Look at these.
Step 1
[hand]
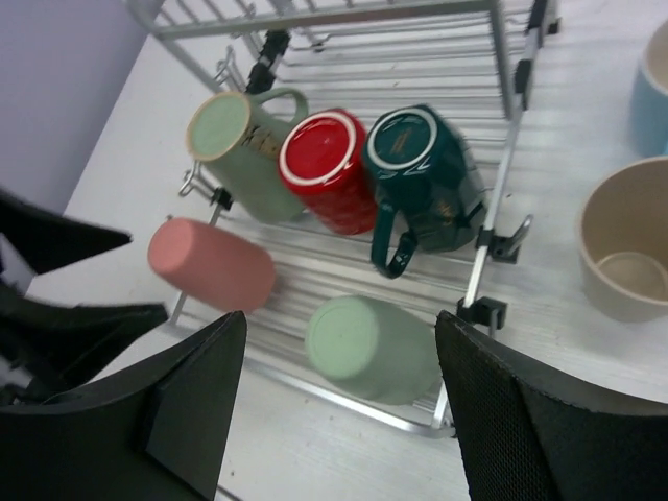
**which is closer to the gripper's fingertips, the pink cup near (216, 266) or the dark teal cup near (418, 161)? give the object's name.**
the dark teal cup

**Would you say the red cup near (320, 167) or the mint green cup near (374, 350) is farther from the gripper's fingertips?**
the red cup

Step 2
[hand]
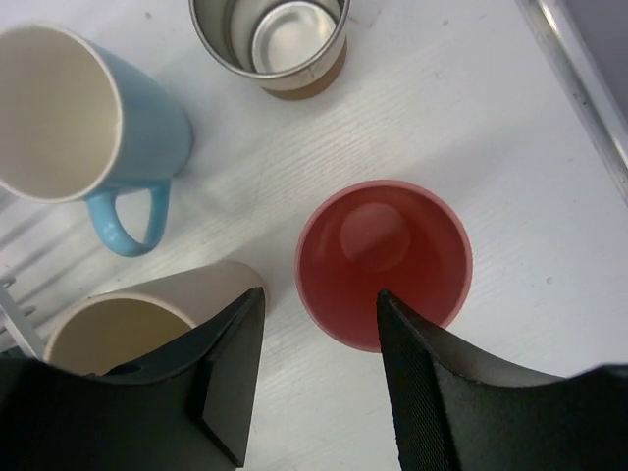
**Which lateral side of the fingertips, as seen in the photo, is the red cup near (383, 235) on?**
right

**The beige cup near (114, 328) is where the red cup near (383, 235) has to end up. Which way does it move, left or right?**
left

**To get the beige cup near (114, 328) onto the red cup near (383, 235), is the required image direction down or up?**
up

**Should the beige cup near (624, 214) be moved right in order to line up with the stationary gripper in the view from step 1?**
nope

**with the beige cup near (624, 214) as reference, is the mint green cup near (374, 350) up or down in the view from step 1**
down

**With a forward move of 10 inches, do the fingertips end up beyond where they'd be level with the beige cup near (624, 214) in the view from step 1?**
yep

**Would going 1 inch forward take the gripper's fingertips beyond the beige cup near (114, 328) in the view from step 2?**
yep

